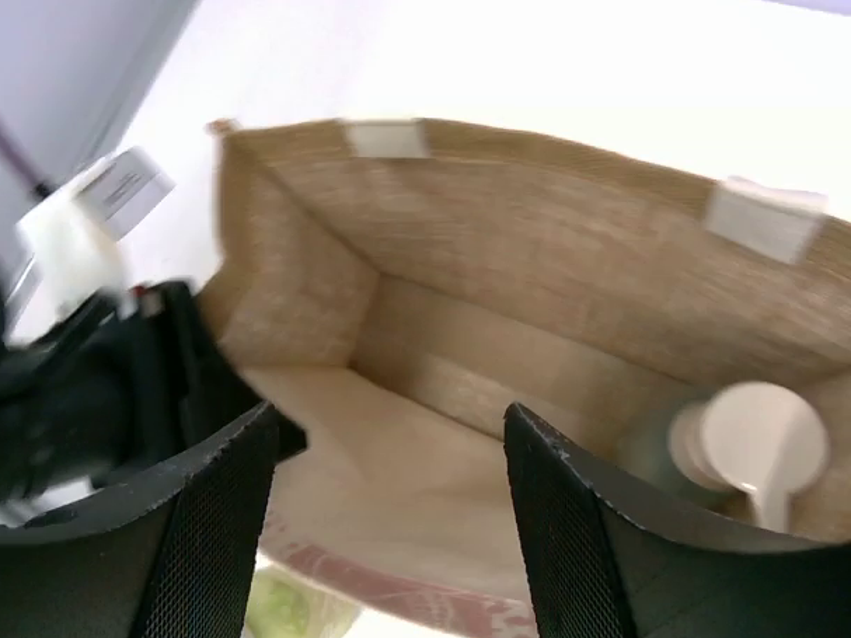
Is the white cap located at (742, 440) left or right of the gripper, and by how much?

Right: 15.1cm

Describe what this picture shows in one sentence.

Two black gripper fingers reach over an open brown box on a white surface, with a white-topped container lying inside the box at the right.

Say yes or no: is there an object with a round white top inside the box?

Yes, at the right.

At what distance from the camera does the white cap located at (742, 440) appear?

23.5cm

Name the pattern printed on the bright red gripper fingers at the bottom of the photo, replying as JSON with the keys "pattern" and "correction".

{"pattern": null, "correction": "The gripper fingers are black, not bright red, and they have a ridged texture rather than a printed pattern."}

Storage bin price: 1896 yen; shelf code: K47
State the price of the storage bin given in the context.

1896 yen

